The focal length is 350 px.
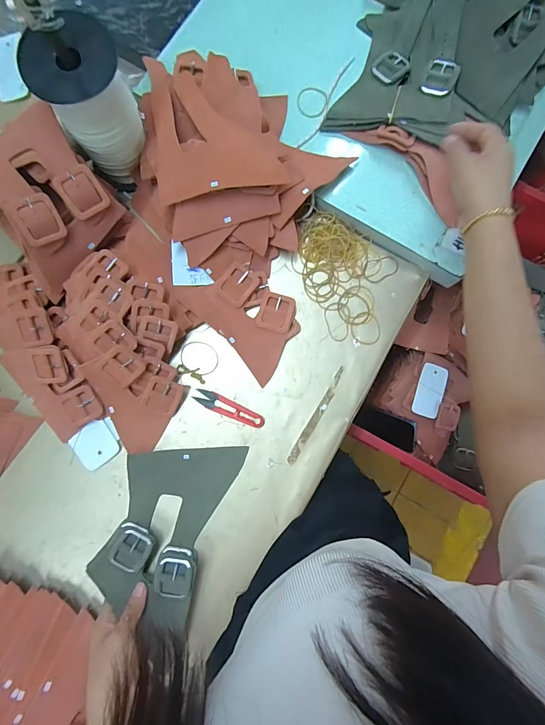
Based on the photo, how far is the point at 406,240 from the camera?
490 millimetres

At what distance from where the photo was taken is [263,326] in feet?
1.591

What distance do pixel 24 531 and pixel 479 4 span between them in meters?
0.898

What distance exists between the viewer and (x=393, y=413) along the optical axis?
28.07 inches

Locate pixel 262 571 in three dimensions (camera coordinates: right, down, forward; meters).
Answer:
(-0.014, 0.267, 0.450)

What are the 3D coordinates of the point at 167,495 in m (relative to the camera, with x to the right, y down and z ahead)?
(-0.141, 0.178, 0.472)

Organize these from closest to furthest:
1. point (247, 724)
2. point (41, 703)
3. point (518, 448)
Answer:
point (247, 724)
point (518, 448)
point (41, 703)

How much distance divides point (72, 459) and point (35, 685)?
0.248 metres

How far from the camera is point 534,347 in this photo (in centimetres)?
34.0

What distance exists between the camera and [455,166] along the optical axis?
0.386m

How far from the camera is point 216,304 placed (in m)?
0.489

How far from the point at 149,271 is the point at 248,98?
0.264m

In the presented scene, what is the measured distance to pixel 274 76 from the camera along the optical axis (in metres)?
0.515

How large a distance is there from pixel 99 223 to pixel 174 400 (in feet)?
0.824

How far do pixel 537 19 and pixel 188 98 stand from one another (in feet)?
1.489

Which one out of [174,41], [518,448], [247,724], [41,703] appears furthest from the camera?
[174,41]

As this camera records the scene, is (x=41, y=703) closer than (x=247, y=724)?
No

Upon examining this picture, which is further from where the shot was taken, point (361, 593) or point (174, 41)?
point (174, 41)

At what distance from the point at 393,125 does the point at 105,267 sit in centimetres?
43.1

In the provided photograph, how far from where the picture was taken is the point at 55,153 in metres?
0.409

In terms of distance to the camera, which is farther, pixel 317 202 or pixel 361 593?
pixel 317 202

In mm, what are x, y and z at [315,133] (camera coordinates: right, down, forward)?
(61, -326, 504)

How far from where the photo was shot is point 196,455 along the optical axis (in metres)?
0.478
